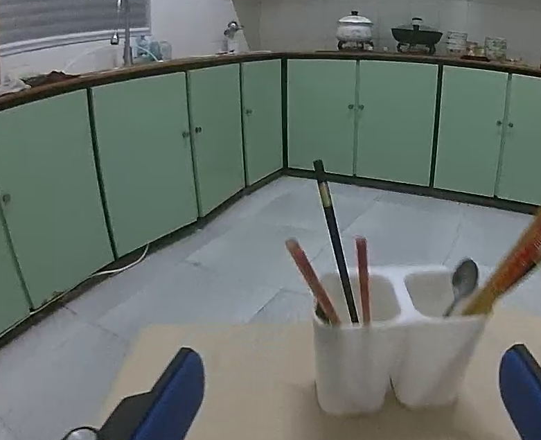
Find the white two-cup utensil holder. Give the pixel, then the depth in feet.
397,344, 1.0ft

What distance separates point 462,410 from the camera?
Close to 1.1ft.

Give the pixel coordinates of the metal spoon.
463,283

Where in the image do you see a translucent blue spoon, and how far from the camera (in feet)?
I don't see a translucent blue spoon.

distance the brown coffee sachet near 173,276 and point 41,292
This photo doesn't show any brown coffee sachet.

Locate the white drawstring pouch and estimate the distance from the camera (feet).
I can't tell, because I don't see any white drawstring pouch.

